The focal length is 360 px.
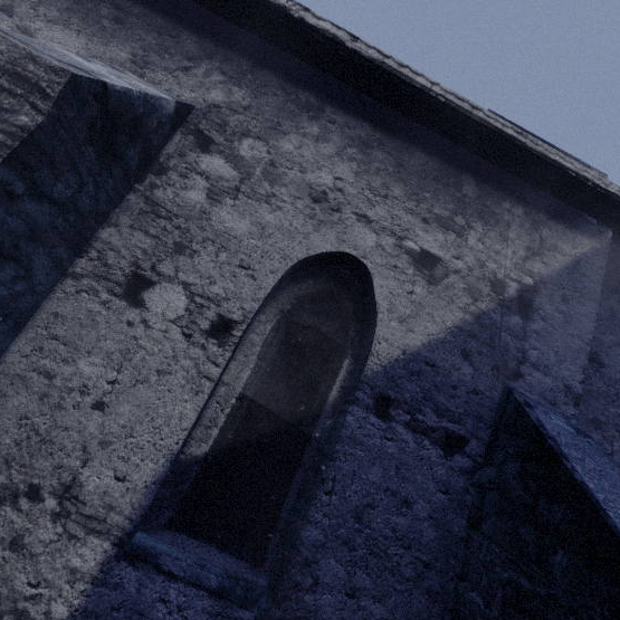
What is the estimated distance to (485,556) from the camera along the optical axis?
2543 mm

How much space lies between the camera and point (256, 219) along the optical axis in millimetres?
3128

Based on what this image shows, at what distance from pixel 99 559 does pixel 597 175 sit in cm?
517

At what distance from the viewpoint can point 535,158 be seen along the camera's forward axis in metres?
3.49

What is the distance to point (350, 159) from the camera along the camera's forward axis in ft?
11.4

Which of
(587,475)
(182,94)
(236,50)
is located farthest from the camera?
(236,50)

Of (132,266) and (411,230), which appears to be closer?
(132,266)

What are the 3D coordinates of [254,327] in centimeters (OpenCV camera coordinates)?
(-51, 16, 323)

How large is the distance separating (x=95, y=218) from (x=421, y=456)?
10.4 ft

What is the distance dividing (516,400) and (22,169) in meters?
3.71

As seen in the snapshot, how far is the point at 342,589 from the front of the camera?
8.32ft

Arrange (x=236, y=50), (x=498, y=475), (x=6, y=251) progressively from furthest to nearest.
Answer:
(x=236, y=50) → (x=498, y=475) → (x=6, y=251)

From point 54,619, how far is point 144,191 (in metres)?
3.02

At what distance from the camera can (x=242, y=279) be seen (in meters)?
2.96

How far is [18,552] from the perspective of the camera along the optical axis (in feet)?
7.30

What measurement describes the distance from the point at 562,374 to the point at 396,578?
7.40 feet

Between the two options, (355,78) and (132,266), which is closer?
(132,266)

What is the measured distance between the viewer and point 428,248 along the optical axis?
3.40m

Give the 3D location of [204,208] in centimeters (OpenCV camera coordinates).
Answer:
(-91, -88, 306)

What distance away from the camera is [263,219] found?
10.3 feet

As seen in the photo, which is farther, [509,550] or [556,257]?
[556,257]

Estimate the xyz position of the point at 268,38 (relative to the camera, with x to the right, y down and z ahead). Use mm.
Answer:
(-430, -2797, 3619)

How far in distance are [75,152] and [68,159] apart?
0.21 feet
